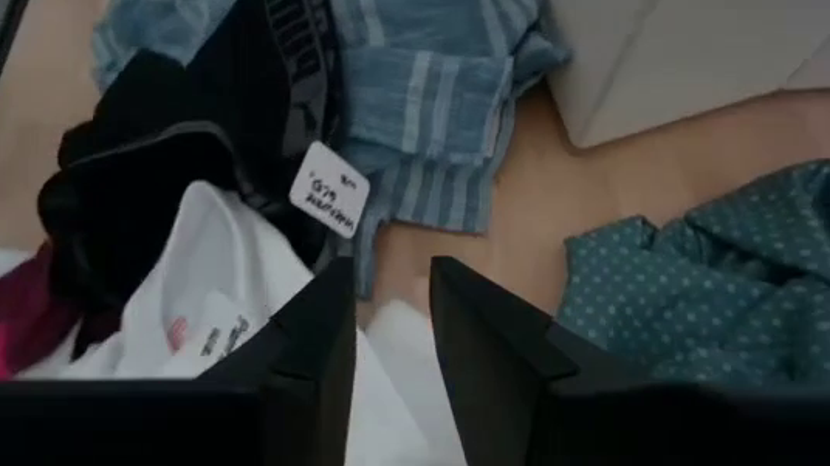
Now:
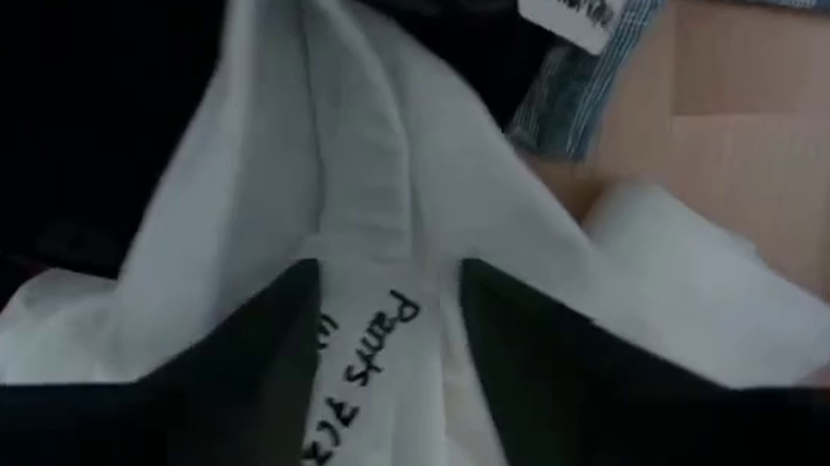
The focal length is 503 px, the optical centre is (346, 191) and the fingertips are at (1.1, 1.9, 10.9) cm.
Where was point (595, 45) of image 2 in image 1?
[346, 233]
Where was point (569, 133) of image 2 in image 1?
[360, 283]
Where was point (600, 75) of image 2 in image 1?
[364, 252]
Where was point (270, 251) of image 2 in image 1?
[194, 300]
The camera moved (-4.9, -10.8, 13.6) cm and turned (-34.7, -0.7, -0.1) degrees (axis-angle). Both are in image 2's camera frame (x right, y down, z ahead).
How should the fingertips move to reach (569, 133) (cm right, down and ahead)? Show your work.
Match in image 1: (360, 283)
Lens distortion: small
With the camera's turn undone = (360, 283) rotated by (34.7, 0.7, 0.1) degrees = (368, -36)
Disparity in x = 368 − 569 = -201 px
Pixels from centre = 368 − 346 = 22 px
Depth = (focal length × move right − pixels from centre × move ahead) / disparity = (503 × (-4.9) − 22 × 13.6) / (-201) = (-2464.7 − 299.2) / (-201) = -2763.9 / (-201) = 13.8 cm
Right of the camera = (x − centre x) × depth / focal length = (569 − 346) × 13.8 / 503 = 6.1 cm
Down from the camera = (y − centre y) × depth / focal length = (133 − 191) × 13.8 / 503 = -1.6 cm
Offset = (right, down, depth) − fingertips = (6.1, -1.6, 13.8) − (1.1, 1.9, 10.9) = (5.0, -3.5, 2.9) cm
Between the fingers? no
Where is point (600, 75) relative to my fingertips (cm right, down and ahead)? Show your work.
Match in image 1: (364, 252)
Lens distortion: small
With the camera's turn undone = (364, 252) rotated by (34.7, 0.7, 0.1) degrees = (373, -74)
Disparity in x = 373 − 600 = -227 px
Pixels from centre = 373 − 346 = 27 px
Depth = (focal length × move right − pixels from centre × move ahead) / disparity = (503 × (-4.9) − 27 × 13.6) / (-227) = (-2464.7 − 367.2) / (-227) = -2831.9 / (-227) = 12.5 cm
Right of the camera = (x − centre x) × depth / focal length = (600 − 346) × 12.5 / 503 = 6.3 cm
Down from the camera = (y − centre y) × depth / focal length = (75 − 191) × 12.5 / 503 = -2.9 cm
Offset = (right, down, depth) − fingertips = (6.3, -2.9, 12.5) − (1.1, 1.9, 10.9) = (5.2, -4.8, 1.6) cm
Between the fingers? no
